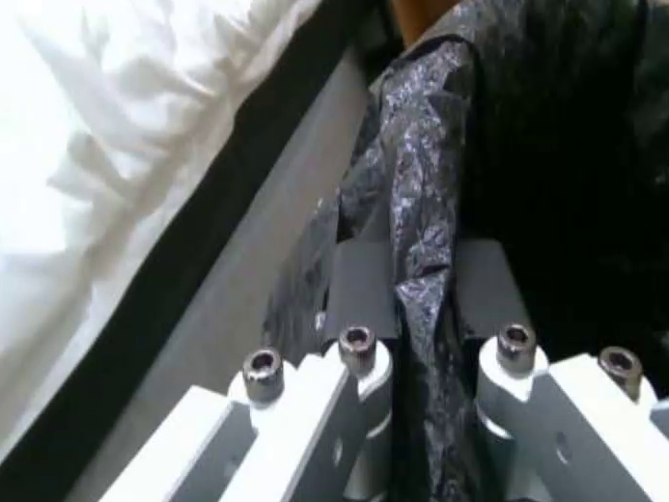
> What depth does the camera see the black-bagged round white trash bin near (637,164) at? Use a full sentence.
In camera coordinates, the black-bagged round white trash bin near (637,164) has a depth of 18.2 centimeters.
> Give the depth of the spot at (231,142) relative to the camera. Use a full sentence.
Along the camera's viewing axis, the spot at (231,142) is 69.6 centimeters out.
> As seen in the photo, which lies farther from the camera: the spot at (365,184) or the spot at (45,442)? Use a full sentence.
Given the spot at (365,184) and the spot at (45,442), the farther one from the lens is the spot at (45,442).
